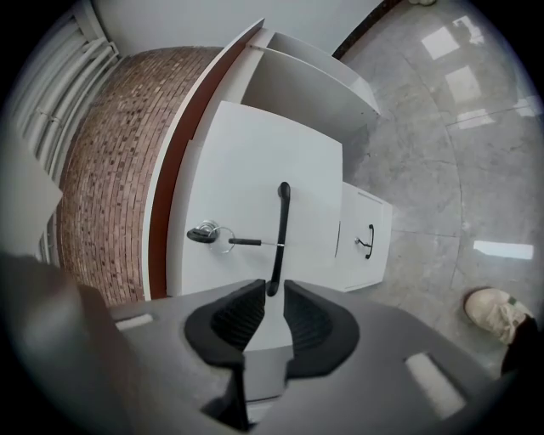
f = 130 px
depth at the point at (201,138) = 8.9 inches
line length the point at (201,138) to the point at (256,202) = 8.8 inches
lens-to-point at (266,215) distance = 5.2 inches
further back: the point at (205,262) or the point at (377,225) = the point at (377,225)
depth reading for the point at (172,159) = 7.1 inches
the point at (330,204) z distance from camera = 6.2 inches
